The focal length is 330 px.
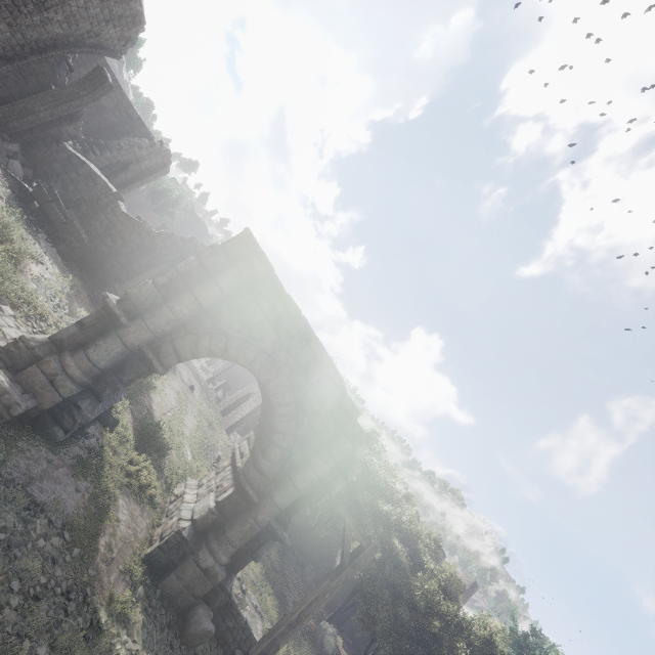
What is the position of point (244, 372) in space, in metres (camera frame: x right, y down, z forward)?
(-15.40, 8.22, 60.47)

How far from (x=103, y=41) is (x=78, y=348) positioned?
13726mm

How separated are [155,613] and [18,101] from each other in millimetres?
20427

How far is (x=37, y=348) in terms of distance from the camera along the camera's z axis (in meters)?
7.13

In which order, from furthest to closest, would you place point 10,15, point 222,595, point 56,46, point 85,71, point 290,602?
1. point 85,71
2. point 290,602
3. point 56,46
4. point 10,15
5. point 222,595

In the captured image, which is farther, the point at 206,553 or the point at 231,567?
the point at 231,567

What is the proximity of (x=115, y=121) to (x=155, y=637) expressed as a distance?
30899mm

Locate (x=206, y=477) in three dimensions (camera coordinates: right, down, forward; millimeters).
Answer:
(-3900, 4821, 10531)

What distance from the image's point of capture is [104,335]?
7.59 meters

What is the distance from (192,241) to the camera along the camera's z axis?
18.3 m

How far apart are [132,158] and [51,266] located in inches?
555

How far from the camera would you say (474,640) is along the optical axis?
15875mm

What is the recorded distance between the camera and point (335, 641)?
17.8m

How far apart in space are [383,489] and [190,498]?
12895mm

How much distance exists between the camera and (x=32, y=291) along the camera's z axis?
9359 millimetres

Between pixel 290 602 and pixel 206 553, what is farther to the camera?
pixel 290 602

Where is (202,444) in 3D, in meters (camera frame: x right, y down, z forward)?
(-6.91, 6.46, 18.05)

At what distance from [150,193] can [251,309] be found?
47.2 meters

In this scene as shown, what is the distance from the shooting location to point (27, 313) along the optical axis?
28.8 ft

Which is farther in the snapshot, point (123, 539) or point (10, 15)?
point (10, 15)

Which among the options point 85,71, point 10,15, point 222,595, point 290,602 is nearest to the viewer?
point 222,595

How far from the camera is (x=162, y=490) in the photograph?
9953mm

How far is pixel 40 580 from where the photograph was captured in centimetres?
513
